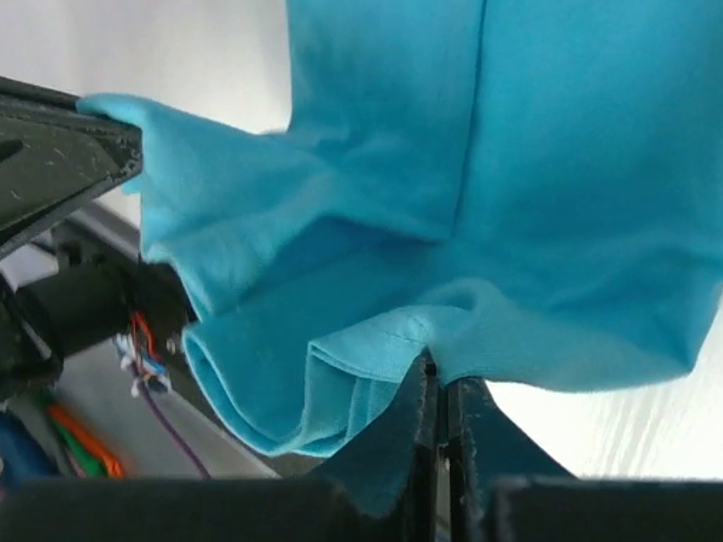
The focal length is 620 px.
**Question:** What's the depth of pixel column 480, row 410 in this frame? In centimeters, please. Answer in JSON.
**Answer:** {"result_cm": 10.0}

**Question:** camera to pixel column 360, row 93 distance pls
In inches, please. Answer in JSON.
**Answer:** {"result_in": 10.2}

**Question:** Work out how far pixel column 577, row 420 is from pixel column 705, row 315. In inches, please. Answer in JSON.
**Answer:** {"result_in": 3.2}

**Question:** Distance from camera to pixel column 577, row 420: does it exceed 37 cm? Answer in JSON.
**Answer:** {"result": false}

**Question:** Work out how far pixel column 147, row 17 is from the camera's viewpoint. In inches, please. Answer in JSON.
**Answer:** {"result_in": 14.0}

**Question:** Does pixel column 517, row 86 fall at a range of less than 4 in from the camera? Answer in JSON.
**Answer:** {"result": false}

